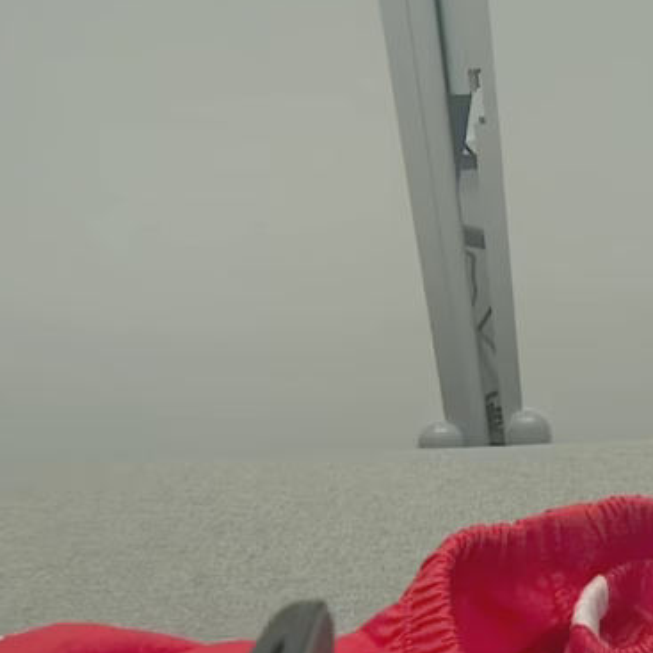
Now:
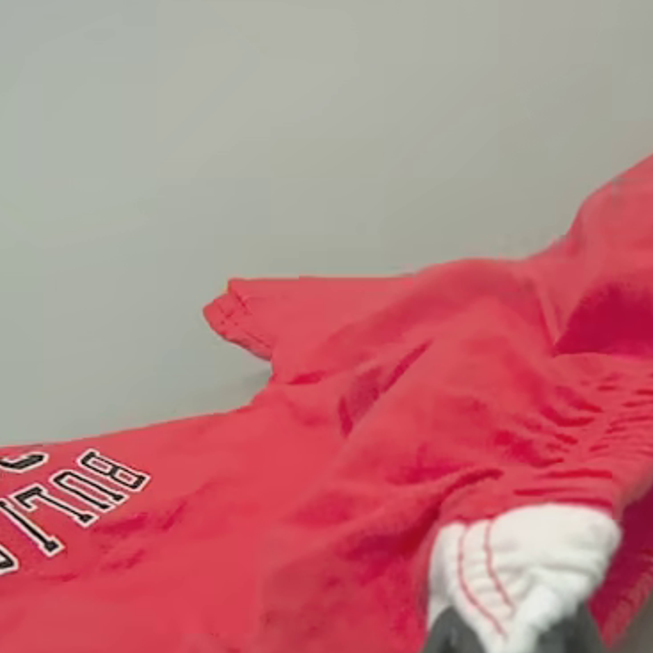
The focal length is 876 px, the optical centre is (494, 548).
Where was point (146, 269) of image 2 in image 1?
out of view
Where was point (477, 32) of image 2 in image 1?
[241, 240]
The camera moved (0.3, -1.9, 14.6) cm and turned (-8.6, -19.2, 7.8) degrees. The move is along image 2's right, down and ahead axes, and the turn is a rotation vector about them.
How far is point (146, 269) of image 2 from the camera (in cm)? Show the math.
Same point in image 1: out of view, so can't triangulate
Depth by eye ≈ 69.4 cm
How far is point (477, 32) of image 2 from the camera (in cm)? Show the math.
Same point in image 1: (241, 240)
Lens distortion: small
Without the rotation = (241, 240) rotated by (8.6, 19.2, -7.8) degrees = (486, 120)
Parallax in y = 120 − 32 = 88 px
Pixels from centre = 120 − 548 = -428 px
Depth = (focal length × move down − pixels from centre × move ahead) / parallax = (876 × (-1.9) − (-428) × 14.6) / 88 = (-1664.4 − (-6248.8)) / 88 = 4584.4 / 88 = 52.1 cm
